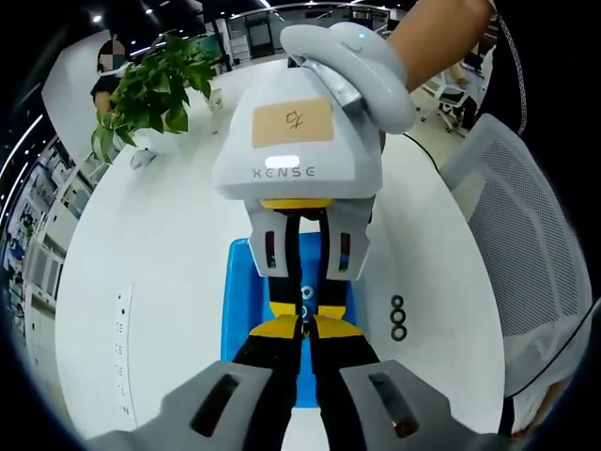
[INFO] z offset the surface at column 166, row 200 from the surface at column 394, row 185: 4.5 cm
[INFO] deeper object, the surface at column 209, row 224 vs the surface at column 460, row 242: the surface at column 209, row 224
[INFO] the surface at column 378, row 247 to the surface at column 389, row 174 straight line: 14.5 cm
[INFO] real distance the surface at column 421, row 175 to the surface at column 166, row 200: 50.1 cm
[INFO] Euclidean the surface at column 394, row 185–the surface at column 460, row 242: 14.2 cm
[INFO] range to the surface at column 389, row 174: 31.0 cm
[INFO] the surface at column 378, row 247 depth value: 24.1 cm
